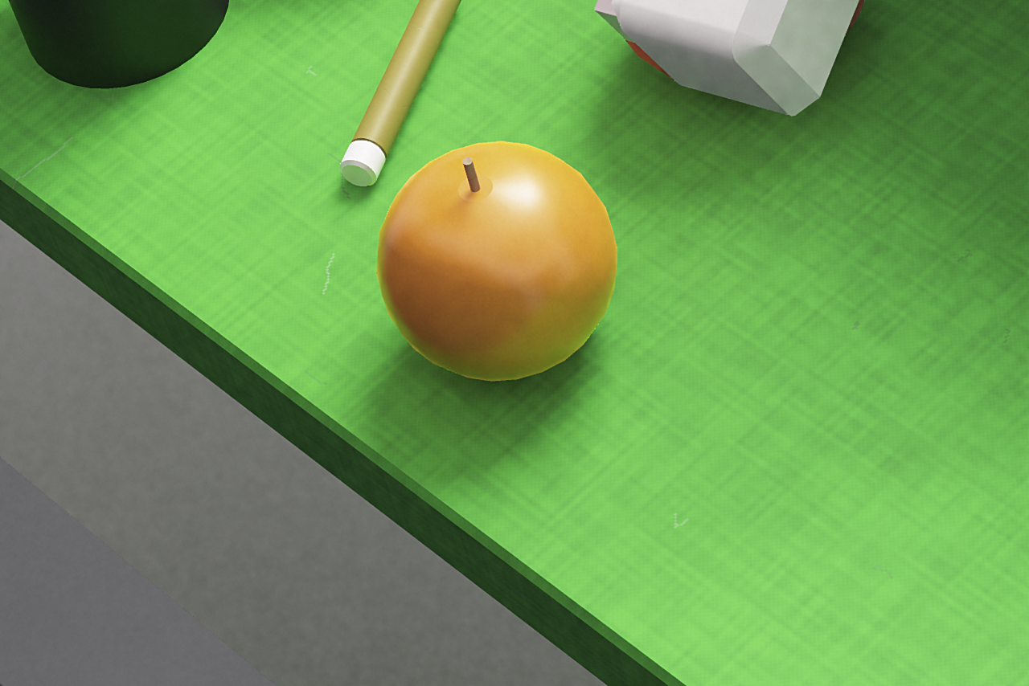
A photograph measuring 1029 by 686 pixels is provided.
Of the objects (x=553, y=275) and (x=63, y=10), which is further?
(x=63, y=10)

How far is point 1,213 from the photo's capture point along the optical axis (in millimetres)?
1028

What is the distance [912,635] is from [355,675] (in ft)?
3.727

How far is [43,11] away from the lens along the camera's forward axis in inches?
39.32

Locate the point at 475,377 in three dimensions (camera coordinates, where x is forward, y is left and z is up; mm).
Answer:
(909, 10, -9)

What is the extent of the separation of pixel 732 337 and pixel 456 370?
7.2 centimetres

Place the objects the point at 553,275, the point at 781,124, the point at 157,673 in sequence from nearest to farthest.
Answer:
the point at 157,673 → the point at 553,275 → the point at 781,124

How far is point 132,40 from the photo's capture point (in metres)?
1.004

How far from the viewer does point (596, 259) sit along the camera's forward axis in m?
0.896

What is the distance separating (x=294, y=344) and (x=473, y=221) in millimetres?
81

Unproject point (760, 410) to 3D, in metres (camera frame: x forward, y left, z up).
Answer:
(0.903, -0.061, -0.017)

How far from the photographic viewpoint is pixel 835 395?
902mm

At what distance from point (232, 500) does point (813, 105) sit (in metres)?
1.133

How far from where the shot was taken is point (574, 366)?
92.3cm

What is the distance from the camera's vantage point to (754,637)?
2.824ft

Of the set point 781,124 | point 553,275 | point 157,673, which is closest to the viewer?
point 157,673

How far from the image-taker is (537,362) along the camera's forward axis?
901mm

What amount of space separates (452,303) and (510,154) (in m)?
0.042

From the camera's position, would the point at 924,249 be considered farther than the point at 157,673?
Yes

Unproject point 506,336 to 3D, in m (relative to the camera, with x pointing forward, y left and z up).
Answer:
(0.890, 0.002, 0.002)

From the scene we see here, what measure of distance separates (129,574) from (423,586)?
1.592 metres

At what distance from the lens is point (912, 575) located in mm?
864

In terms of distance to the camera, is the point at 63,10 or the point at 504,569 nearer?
the point at 504,569
